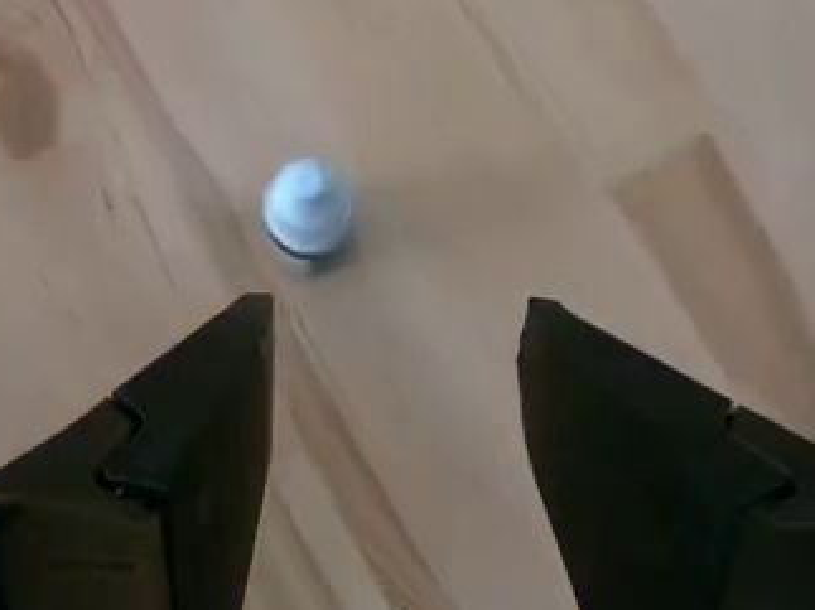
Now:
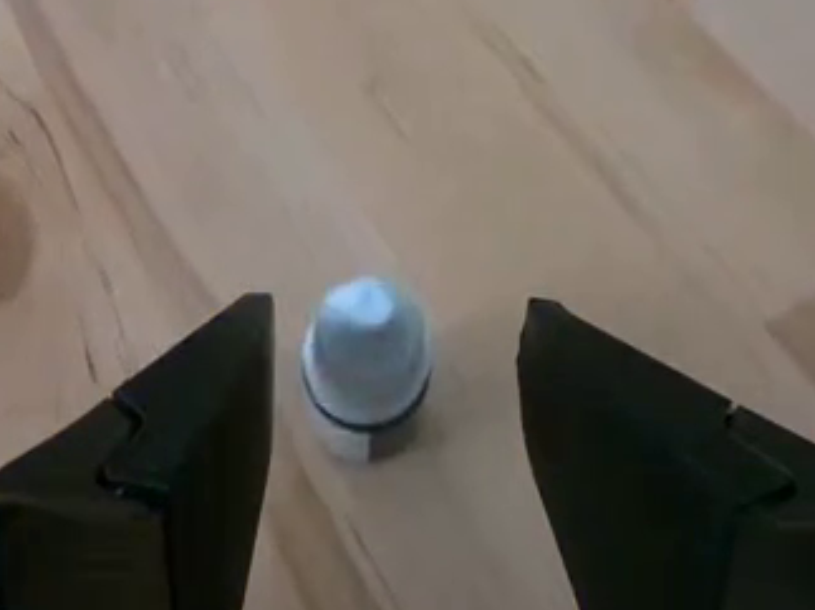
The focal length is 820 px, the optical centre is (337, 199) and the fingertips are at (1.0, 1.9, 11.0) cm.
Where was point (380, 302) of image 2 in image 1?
[320, 181]
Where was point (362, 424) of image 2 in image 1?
[306, 253]
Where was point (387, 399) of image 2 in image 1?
[324, 236]
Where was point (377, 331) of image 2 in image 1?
[318, 197]
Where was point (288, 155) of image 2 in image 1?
[256, 36]
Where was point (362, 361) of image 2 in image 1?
[307, 215]
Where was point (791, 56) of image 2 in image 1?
out of view
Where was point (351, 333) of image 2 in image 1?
[299, 198]
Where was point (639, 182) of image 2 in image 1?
[529, 70]
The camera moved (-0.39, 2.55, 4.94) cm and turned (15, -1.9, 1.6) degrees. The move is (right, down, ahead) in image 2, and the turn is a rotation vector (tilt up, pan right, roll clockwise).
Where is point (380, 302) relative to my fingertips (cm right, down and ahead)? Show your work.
In image 1: (320, 181)
Lens distortion: small
Without the rotation = (320, 181) rotated by (-15, 1.9, -1.6) degrees = (350, 400)
Shift in y = 400 − 302 = 98 px
Pixels from centre = 400 − 199 = 201 px
Depth = (focal length × move down − pixels from centre × move ahead) / shift = (820 × 2.55 − 201 × 4.94) / 98 = (2091 − 992.94) / 98 = 1098.06 / 98 = 11.2 cm
Right of the camera = (x − centre x) × depth / focal length = (380 − 337) × 11.2 / 820 = 0.6 cm
Down from the camera = (y − centre y) × depth / focal length = (302 − 199) × 11.2 / 820 = 1.4 cm
From the fingertips = (right, down, depth) − fingertips = (0.6, 1.4, 11.2) − (1.0, 1.9, 11.0) = (-0.4, -0.5, 0.2) cm
Between the fingers? yes
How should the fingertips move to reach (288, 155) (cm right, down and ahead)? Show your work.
In image 1: (256, 36)
Lens distortion: small
Without the rotation = (256, 36) rotated by (-15, 1.9, -1.6) degrees = (283, 255)
Shift in y = 255 − 155 = 100 px
Pixels from centre = 255 − 199 = 56 px
Depth = (focal length × move down − pixels from centre × move ahead) / shift = (820 × 2.55 − 56 × 4.94) / 100 = (2091 − 276.64) / 100 = 1814.36 / 100 = 18.1 cm
Right of the camera = (x − centre x) × depth / focal length = (288 − 337) × 18.1 / 820 = -1.1 cm
Down from the camera = (y − centre y) × depth / focal length = (155 − 199) × 18.1 / 820 = -1.0 cm
From the fingertips = (right, down, depth) − fingertips = (-1.1, -1.0, 18.1) − (1.0, 1.9, 11.0) = (-2.1, -2.9, 7.1) cm
Between the fingers? no
